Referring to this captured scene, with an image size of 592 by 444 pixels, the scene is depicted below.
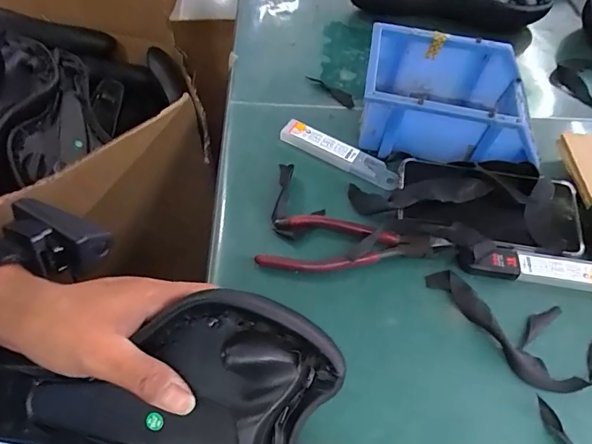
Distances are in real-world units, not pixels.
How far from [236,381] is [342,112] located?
334 millimetres

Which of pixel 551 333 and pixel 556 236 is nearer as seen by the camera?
pixel 551 333

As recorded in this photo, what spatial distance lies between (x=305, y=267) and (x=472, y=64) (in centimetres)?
29.2

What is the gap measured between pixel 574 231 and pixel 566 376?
0.135m

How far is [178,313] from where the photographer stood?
0.245 metres

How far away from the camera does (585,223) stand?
1.316 feet

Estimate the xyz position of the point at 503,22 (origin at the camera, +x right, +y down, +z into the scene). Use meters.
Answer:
(0.277, -0.266, 0.576)

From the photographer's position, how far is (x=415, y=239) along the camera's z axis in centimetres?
38.8

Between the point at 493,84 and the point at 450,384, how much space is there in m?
0.334

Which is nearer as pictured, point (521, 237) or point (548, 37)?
point (521, 237)

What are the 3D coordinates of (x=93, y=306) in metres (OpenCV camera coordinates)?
(-0.114, 0.048, 0.243)

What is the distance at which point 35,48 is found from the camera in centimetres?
58.5

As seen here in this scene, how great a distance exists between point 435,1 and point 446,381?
0.483 meters

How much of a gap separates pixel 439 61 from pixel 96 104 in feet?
1.607

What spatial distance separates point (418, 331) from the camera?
34.6cm

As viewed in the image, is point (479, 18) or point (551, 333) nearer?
point (551, 333)

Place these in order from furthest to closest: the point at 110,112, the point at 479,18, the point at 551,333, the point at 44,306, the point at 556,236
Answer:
the point at 110,112 > the point at 479,18 > the point at 556,236 > the point at 551,333 > the point at 44,306

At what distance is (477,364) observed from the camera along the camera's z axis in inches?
13.19

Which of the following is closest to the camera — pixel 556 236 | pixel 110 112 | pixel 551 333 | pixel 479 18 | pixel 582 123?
pixel 551 333

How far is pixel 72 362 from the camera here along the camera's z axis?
0.233 m

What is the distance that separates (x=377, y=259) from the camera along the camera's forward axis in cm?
37.8

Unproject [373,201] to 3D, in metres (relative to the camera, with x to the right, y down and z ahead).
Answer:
(0.073, -0.019, 0.406)

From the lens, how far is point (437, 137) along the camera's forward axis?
0.427 meters
